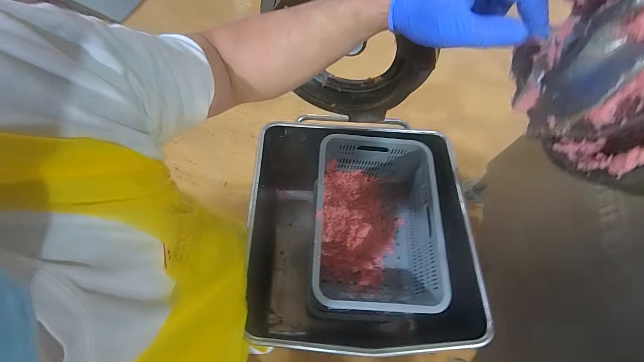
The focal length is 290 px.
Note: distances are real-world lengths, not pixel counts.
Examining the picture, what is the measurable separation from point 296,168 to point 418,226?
21.52 inches

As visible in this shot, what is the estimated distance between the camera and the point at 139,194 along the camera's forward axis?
0.220 m

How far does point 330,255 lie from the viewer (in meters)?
1.011

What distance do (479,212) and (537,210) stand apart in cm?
53.3

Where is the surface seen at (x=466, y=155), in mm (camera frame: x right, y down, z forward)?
(832, -147, 1693)

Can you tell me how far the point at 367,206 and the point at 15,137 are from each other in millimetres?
992

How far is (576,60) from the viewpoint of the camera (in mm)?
231

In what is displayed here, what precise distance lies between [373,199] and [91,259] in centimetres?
98.2

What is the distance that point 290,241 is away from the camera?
1317mm

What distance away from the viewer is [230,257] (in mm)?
425

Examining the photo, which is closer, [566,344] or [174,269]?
[174,269]

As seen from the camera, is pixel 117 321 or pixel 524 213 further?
pixel 524 213

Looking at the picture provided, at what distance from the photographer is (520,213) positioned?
1.181 meters

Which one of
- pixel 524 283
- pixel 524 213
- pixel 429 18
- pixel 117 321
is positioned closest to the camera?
pixel 117 321

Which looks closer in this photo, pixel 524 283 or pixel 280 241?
pixel 524 283

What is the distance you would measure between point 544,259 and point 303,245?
0.880 metres

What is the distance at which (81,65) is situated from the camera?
0.634ft

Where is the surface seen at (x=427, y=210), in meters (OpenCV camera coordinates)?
(0.330, 0.092, 0.916)

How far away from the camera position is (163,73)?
0.266 m

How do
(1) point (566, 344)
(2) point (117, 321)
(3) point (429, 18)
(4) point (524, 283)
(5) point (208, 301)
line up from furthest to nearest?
(4) point (524, 283)
(1) point (566, 344)
(5) point (208, 301)
(3) point (429, 18)
(2) point (117, 321)

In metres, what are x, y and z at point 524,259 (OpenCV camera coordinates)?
(0.722, 0.280, 1.048)

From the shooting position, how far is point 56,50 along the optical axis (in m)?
0.184

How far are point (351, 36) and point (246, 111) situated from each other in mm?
1568
